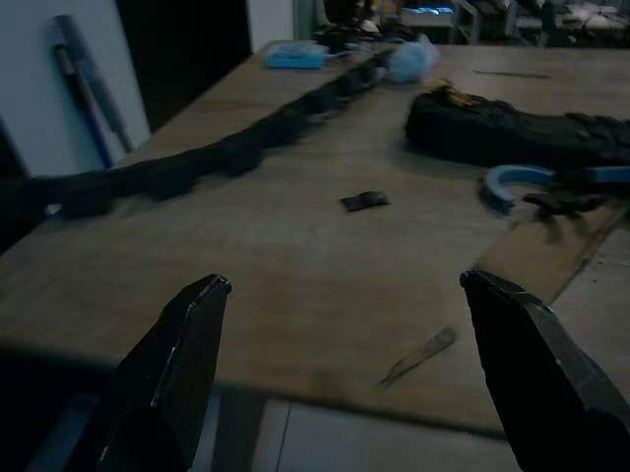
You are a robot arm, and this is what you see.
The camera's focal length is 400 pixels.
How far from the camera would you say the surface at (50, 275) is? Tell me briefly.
Maybe 22.2 cm.

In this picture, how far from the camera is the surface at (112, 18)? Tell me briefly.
I'd estimate 85.4 cm.

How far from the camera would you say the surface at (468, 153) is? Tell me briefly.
I'd say 34.0 cm.

